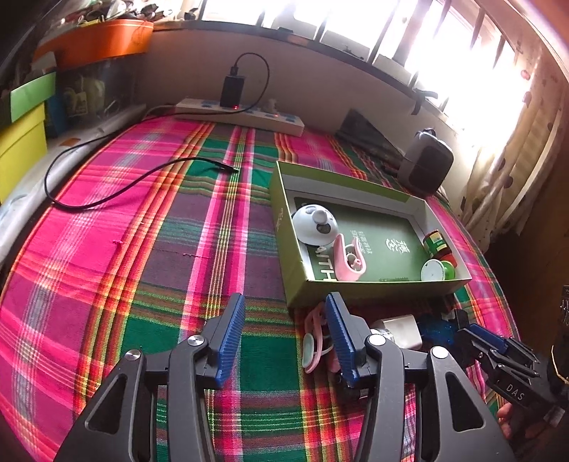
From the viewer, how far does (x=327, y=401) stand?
0.112 m

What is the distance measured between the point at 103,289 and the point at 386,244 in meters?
0.281

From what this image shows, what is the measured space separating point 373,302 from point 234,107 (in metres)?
0.409

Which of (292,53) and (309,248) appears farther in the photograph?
(292,53)

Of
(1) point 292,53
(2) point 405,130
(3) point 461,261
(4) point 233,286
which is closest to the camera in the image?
(4) point 233,286

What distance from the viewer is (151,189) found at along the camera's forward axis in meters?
0.191

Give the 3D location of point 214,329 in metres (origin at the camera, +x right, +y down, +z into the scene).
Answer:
(-0.029, 0.037, 0.084)

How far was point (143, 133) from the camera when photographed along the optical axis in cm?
26.7

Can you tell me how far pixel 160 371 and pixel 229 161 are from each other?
0.256 m

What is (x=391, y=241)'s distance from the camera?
24.9 cm

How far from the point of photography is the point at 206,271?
0.153 meters

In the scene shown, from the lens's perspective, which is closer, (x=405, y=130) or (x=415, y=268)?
(x=415, y=268)

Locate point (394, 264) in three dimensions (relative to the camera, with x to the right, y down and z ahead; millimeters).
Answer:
(123, 25, 220)

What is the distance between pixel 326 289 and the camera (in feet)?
0.449

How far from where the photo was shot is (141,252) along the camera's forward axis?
144mm

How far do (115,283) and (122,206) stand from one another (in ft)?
0.275

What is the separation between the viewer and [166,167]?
8.64 inches

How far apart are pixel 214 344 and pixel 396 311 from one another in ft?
0.556

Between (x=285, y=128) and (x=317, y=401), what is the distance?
1.399ft

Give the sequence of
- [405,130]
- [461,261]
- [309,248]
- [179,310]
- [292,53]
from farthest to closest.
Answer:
[405,130]
[292,53]
[461,261]
[309,248]
[179,310]

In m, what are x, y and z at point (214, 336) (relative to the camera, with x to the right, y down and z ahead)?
(-0.028, 0.038, 0.080)

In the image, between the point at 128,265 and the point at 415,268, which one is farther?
the point at 415,268

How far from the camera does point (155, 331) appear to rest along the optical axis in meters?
0.112
